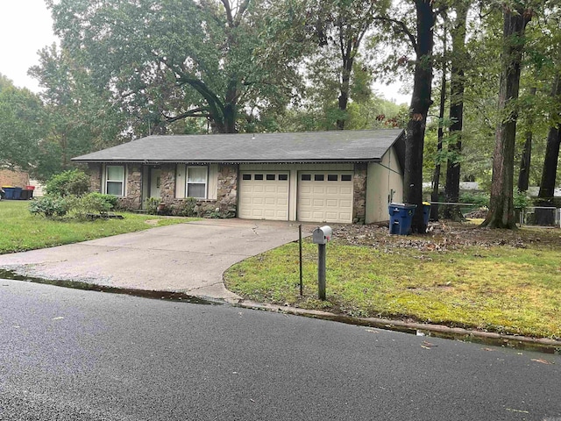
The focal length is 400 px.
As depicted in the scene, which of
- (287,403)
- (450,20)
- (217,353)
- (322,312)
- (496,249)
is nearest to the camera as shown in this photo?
(287,403)

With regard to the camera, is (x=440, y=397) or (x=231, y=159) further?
(x=231, y=159)

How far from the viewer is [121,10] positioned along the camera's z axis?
24.5 meters

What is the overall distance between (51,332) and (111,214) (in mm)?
12025

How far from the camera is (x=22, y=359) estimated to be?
10.6ft

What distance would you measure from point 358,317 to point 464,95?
58.8 feet

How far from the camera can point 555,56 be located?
12320 mm

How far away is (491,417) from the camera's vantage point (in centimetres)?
257

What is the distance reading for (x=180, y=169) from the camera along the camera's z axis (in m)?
18.1

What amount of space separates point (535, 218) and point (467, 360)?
20.1 metres

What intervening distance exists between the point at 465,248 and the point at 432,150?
1495 cm

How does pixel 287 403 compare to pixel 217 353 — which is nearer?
pixel 287 403

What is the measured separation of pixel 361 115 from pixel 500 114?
24.6m

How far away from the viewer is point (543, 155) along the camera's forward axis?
3158cm

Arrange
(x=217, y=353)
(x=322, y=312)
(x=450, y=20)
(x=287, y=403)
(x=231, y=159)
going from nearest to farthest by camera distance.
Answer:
(x=287, y=403), (x=217, y=353), (x=322, y=312), (x=450, y=20), (x=231, y=159)

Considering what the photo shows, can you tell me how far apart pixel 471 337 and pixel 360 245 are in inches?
235

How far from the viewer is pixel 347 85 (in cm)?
2941

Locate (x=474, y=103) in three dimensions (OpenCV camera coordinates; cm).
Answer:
(1038, -574, 2122)

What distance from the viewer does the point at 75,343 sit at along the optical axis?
11.8ft

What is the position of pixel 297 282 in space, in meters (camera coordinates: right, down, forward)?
(0.26, 1.11, 6.12)

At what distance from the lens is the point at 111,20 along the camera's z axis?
24625 millimetres

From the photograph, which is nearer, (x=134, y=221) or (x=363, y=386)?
(x=363, y=386)

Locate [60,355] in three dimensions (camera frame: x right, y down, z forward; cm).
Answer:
(-183, 121, 332)
